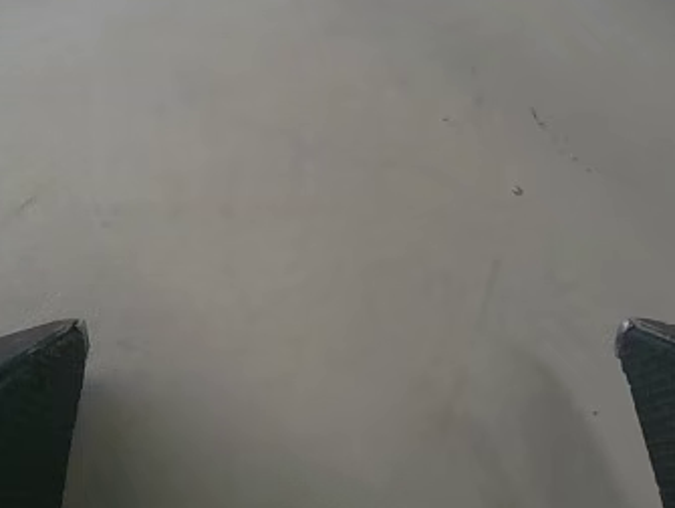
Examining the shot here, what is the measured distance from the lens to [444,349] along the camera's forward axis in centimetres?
12.3

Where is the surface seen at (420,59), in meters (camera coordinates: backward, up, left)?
(-0.174, 0.041, -0.017)

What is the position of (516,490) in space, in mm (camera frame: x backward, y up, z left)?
(-109, -32, -24)

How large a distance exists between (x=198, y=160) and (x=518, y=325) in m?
0.06

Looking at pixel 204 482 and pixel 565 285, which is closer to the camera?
pixel 204 482

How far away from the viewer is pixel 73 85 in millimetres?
145

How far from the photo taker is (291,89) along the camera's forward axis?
15.7cm

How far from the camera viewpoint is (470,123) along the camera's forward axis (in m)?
0.16

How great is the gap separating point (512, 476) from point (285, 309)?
4.1 centimetres

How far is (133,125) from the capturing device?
5.55 inches

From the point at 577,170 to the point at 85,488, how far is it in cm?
11.1

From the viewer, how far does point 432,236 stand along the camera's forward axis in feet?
0.46

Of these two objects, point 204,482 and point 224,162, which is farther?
point 224,162

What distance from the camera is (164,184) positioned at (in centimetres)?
13.3

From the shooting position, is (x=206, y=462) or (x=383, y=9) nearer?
(x=206, y=462)

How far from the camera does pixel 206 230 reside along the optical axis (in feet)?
0.42

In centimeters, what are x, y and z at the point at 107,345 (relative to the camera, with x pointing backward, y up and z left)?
(-11.0, -1.3, 3.3)

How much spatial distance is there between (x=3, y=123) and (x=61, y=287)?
0.04 meters

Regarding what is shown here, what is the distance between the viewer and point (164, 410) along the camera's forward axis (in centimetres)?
10.5
